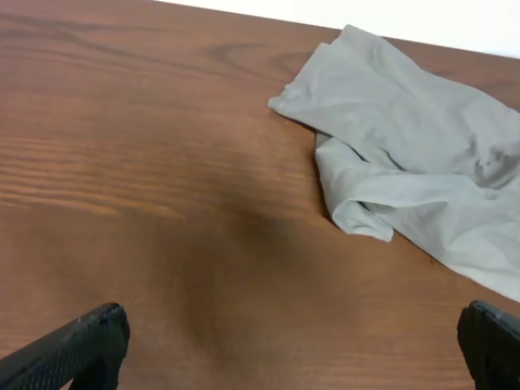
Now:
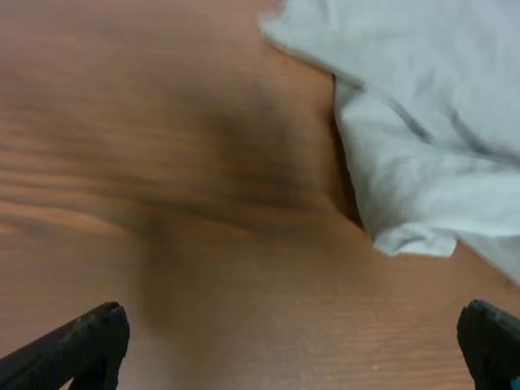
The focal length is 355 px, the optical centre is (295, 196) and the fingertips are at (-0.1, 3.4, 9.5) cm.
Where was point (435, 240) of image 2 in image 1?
[378, 228]
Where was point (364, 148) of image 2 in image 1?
[327, 166]
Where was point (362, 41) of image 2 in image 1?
[332, 110]
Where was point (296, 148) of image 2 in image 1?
[291, 174]
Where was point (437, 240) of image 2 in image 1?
[380, 229]
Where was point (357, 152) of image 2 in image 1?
[324, 169]
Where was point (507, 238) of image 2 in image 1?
[415, 218]
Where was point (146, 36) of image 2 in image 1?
[197, 107]
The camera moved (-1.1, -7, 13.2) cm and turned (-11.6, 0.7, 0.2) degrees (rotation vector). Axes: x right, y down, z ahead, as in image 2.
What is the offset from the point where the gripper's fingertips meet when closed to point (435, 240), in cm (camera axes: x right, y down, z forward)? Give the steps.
In image 1: (378, 228)
Lens distortion: small
Without the rotation = (378, 228) rotated by (11.6, -0.7, -0.2) degrees = (374, 156)
Shift in y = 156 - 240 = -84 px
Pixels from centre = 156 - 196 = -40 px
Depth = (focal length · move down - pixels from centre · move ahead) / shift = (355 · (-7) - (-40) · 13.2) / (-84) = (-2485 - (-528)) / (-84) = -1957 / (-84) = 23.3 cm
Right of the camera = (x - centre x) · depth / focal length = (435 - 295) · 23.3 / 355 = 9.2 cm
Down from the camera = (y - centre y) · depth / focal length = (240 - 196) · 23.3 / 355 = 2.9 cm
Offset = (right, down, depth) - fingertips = (9.2, 2.9, 23.3) - (-0.1, 3.4, 9.5) = (9.3, -0.5, 13.8) cm
Between the fingers? no
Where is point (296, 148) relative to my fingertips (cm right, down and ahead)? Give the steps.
In image 1: (291, 174)
Lens distortion: small
Without the rotation = (291, 174) rotated by (11.6, -0.7, -0.2) degrees = (286, 100)
Shift in y = 100 - 148 = -48 px
Pixels from centre = 100 - 196 = -96 px
Depth = (focal length · move down - pixels from centre · move ahead) / shift = (355 · (-7) - (-96) · 13.2) / (-48) = (-2485 - (-1267.2)) / (-48) = -1217.8 / (-48) = 25.4 cm
Right of the camera = (x - centre x) · depth / focal length = (296 - 295) · 25.4 / 355 = 0.1 cm
Down from the camera = (y - centre y) · depth / focal length = (148 - 196) · 25.4 / 355 = -3.4 cm
Offset = (right, down, depth) - fingertips = (0.1, -3.4, 25.4) - (-0.1, 3.4, 9.5) = (0.2, -6.8, 15.9) cm
Between the fingers? no
